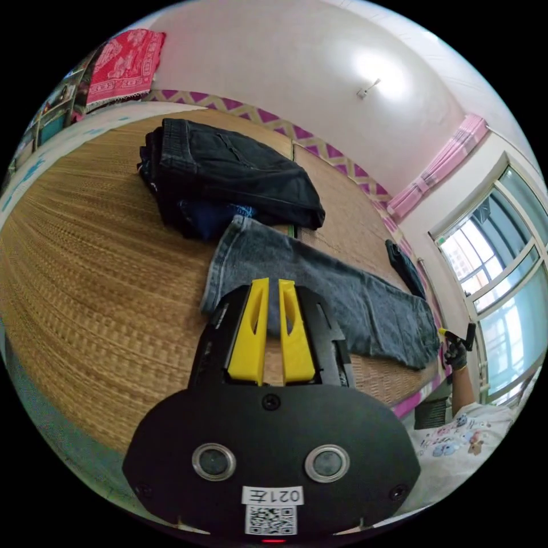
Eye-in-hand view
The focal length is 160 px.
I need the actual distance from the spot at (209,173) to the spot at (404,243), not the on-screen one. I need it in millimetres. No need to be exact.
1732
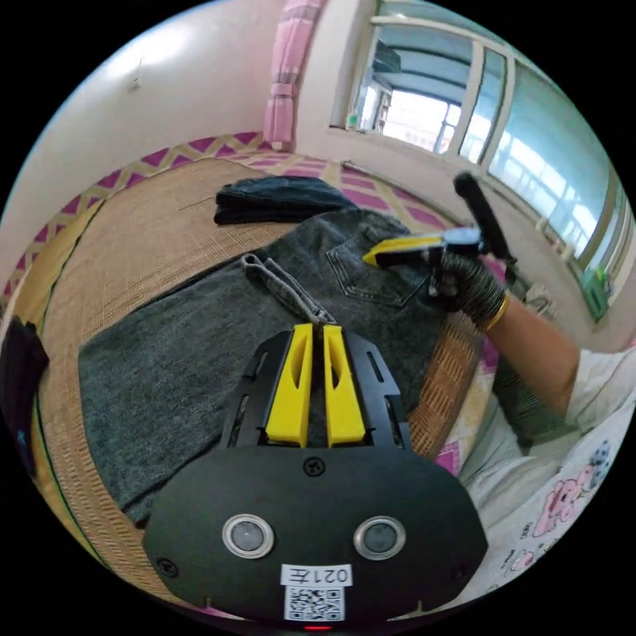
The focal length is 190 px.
I need the actual distance from the spot at (356,199) to the spot at (223,177), not the on-screen one. I need it in millimetres. No need to be exact.
531
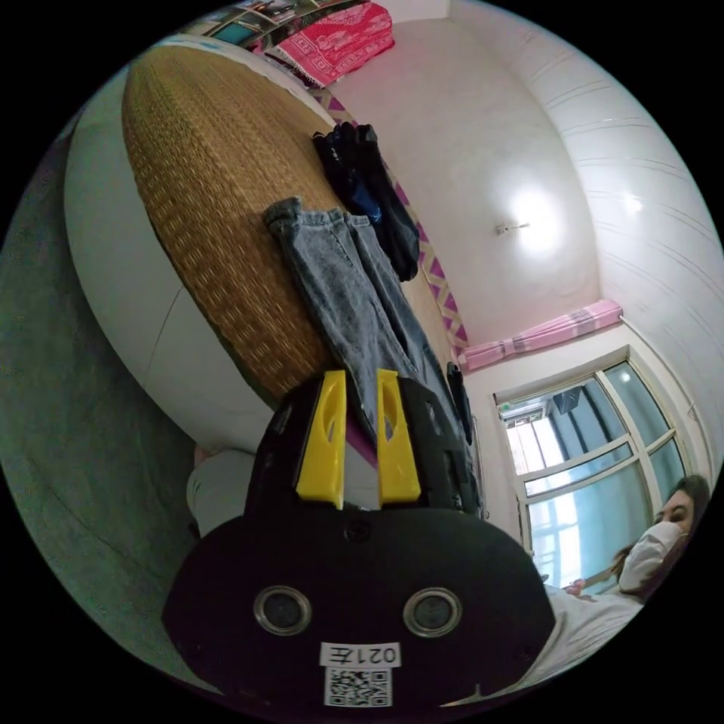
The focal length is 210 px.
I need the actual distance from the spot at (519,216) to the spot at (452,196), not the on-screen one. I need it in millimetres. No need to be exact.
662
